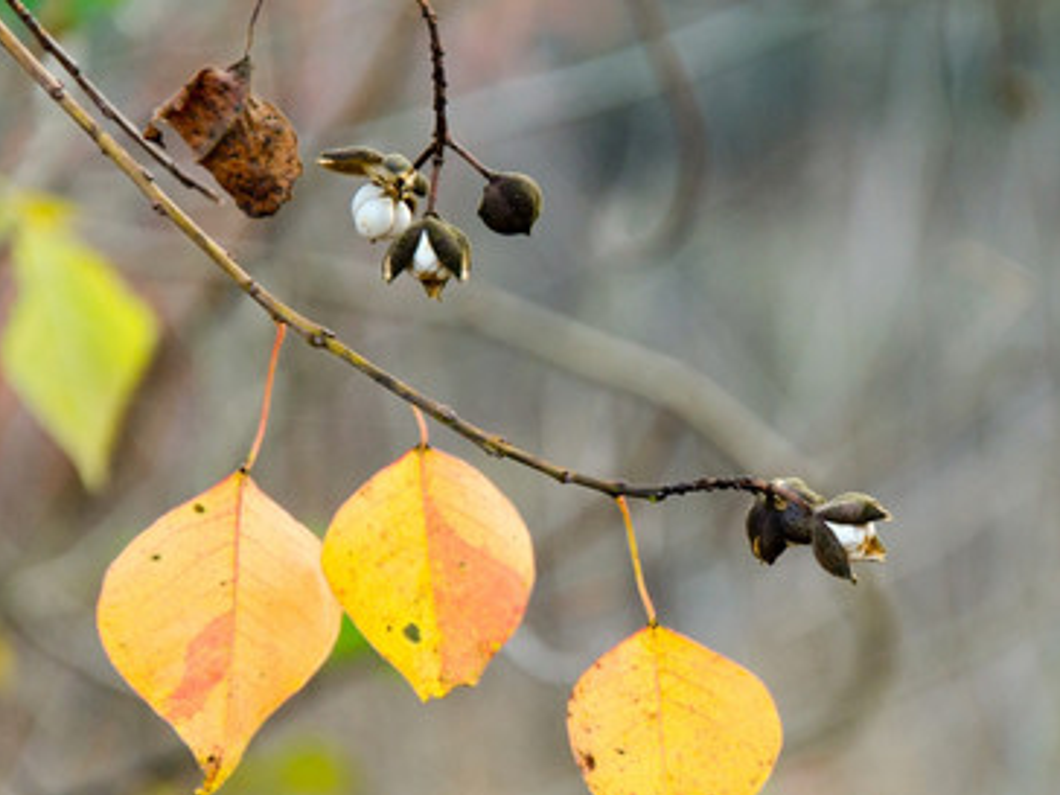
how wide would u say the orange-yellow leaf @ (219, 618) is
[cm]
4 centimeters
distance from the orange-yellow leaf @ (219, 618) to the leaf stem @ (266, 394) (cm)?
4 centimeters
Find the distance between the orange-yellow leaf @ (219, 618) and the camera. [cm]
39 centimeters
